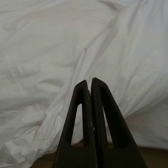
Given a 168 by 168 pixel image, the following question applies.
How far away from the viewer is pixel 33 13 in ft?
2.14

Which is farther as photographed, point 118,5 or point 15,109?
point 118,5

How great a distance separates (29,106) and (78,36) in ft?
0.73

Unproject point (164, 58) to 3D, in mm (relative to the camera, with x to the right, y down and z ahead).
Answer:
(169, -54, 436)

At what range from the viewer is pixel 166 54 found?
0.44 meters

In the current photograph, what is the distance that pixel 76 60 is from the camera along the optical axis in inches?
19.62

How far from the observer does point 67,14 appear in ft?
2.04

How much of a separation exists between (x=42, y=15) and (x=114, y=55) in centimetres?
29.5

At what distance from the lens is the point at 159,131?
0.56 meters

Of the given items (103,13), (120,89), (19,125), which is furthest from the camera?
(103,13)

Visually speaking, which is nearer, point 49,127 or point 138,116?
point 49,127

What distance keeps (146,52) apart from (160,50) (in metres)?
0.03

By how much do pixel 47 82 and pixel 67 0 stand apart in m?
0.40

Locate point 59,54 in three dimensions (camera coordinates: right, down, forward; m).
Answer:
(-0.061, -0.074, 0.510)

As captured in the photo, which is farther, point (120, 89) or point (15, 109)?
point (15, 109)

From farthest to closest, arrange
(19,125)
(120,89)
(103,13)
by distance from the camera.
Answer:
(103,13)
(19,125)
(120,89)

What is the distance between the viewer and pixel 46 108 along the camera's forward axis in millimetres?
479

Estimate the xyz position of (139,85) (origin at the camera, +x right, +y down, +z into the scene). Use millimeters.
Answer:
(115, 4, 423)

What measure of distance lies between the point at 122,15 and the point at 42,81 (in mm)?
263

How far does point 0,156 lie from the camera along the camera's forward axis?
51.4cm

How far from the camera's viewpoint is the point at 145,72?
427mm

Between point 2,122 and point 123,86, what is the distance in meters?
0.32

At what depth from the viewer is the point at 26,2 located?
0.74 m
